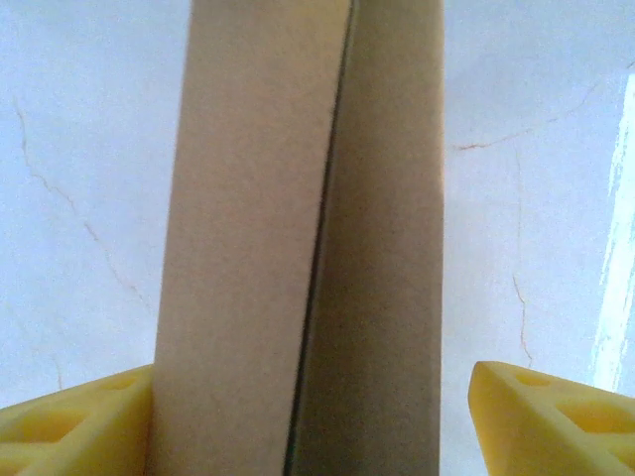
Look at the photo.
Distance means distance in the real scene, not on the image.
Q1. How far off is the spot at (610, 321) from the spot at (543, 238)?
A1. 5.6cm.

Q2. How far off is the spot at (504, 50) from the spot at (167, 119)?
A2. 22.7cm.

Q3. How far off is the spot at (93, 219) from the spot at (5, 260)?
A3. 10.7cm.

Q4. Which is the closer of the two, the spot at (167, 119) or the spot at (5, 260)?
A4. The spot at (167, 119).

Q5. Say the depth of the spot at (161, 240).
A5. 29.2cm.

